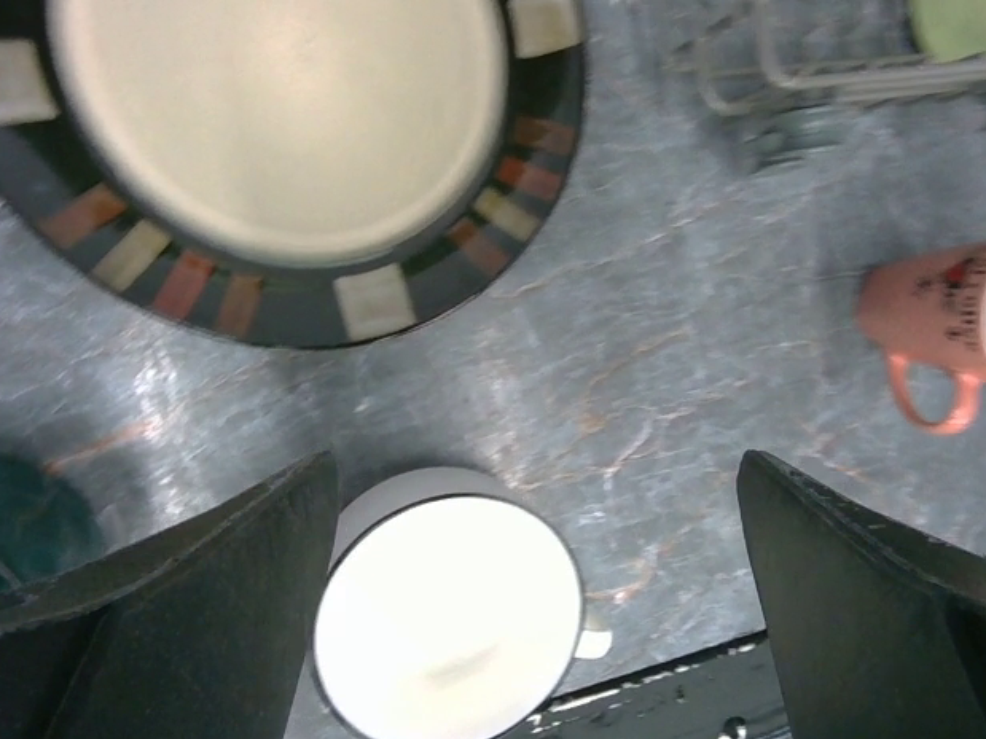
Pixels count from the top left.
> To tow the white mug @ (454, 629) farther from the salmon-pink mug @ (980, 309), which way should the robot drag it, left or right?
A) right B) left
B
> A guess about which side of the white mug @ (454, 629) the salmon-pink mug @ (980, 309) is on turned out correct. Which side was guessed, left or right?
A) right B) left
A
> Which side of the photo, top or bottom, should a crop start from so that the salmon-pink mug @ (980, 309) disappears before the white mug @ (454, 629)?
A) top B) bottom
A
